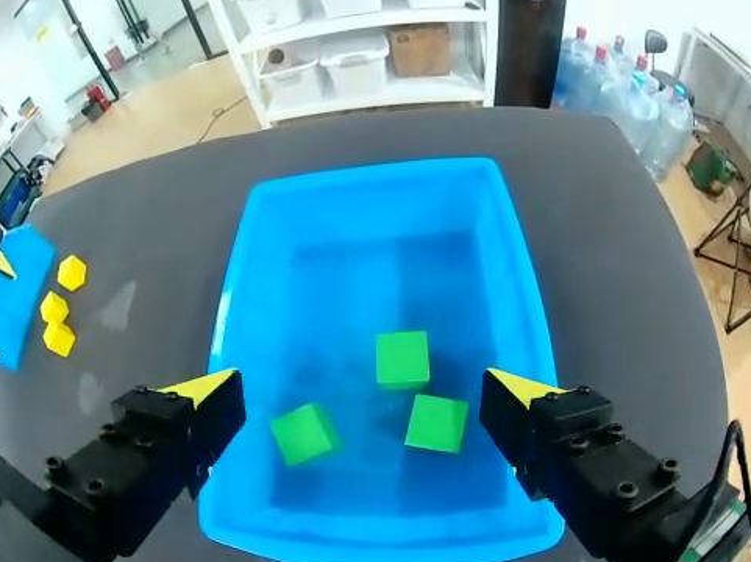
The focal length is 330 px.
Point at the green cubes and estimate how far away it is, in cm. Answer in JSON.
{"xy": [403, 358], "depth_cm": 17.9}
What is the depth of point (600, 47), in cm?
100.8
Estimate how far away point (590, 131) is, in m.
0.31
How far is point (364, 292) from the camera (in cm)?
23.8
